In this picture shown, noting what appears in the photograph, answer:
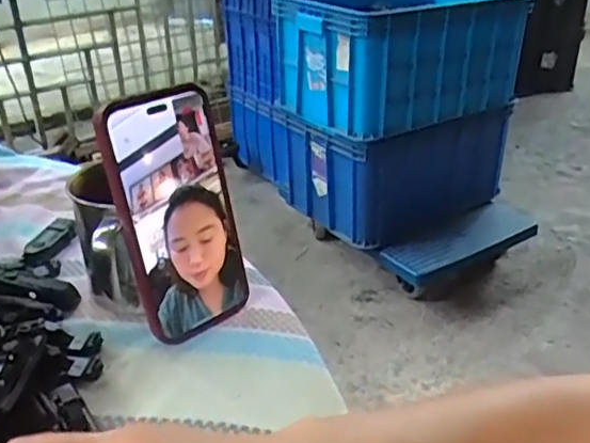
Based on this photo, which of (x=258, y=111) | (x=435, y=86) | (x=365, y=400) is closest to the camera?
(x=365, y=400)

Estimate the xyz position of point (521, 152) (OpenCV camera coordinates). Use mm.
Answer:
(942, -289, 2656)

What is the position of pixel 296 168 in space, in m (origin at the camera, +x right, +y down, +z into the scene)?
(0.003, -0.165, 1.980)

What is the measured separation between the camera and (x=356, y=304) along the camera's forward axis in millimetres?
1834

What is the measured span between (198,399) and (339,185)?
1.443 meters

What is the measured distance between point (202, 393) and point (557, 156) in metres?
2.641

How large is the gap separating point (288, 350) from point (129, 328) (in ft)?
0.366

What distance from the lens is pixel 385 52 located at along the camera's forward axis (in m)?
1.581

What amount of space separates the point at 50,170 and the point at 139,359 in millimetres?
335

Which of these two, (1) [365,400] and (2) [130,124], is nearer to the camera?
(2) [130,124]

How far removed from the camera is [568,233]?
86.70 inches

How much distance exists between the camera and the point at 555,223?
2.221m

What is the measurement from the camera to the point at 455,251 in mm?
1826

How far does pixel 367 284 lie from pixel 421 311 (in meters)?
0.216

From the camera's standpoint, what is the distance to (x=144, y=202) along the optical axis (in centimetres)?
39.8

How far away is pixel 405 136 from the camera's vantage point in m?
1.643

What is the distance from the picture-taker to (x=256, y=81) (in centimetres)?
245.0

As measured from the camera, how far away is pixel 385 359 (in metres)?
1.637

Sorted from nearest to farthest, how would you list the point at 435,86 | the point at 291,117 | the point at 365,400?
1. the point at 365,400
2. the point at 435,86
3. the point at 291,117

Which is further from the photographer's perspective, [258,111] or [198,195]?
[258,111]

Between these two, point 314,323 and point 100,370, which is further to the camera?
point 314,323

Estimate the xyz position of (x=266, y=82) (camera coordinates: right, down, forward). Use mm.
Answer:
(-107, -514, 2379)

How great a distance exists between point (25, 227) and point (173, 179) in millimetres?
227
